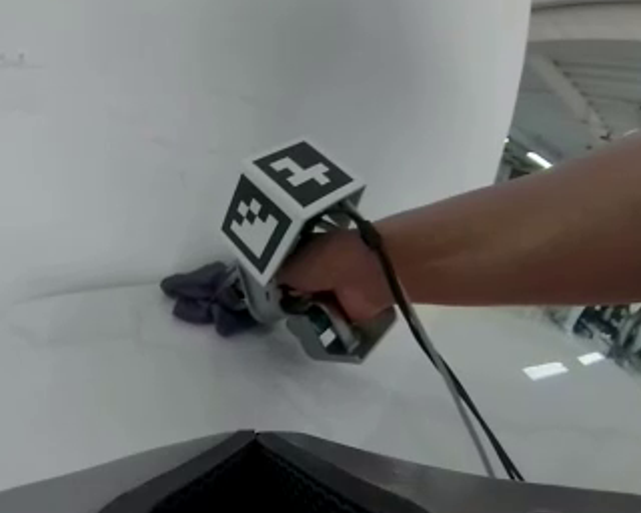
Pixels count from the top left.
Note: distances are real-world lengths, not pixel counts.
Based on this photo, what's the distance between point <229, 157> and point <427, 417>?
Best guess: 14.4 in.
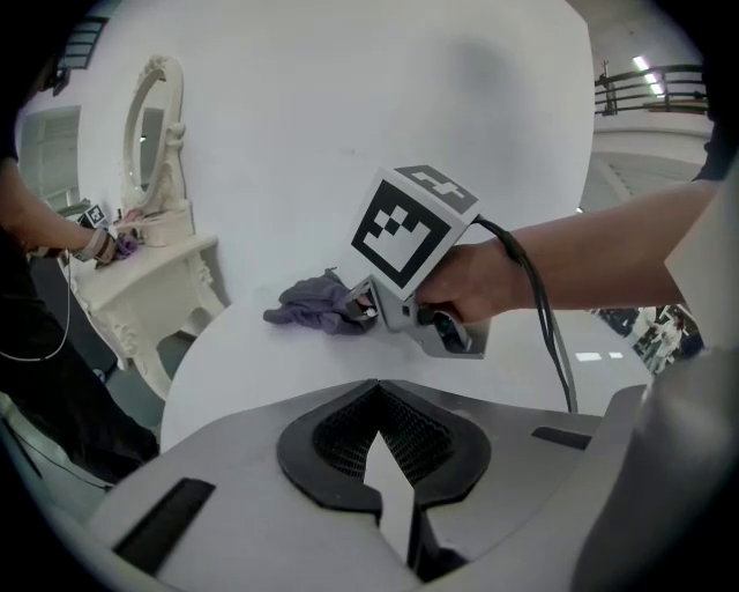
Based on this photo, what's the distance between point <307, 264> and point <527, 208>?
Best guess: 27.3 in.
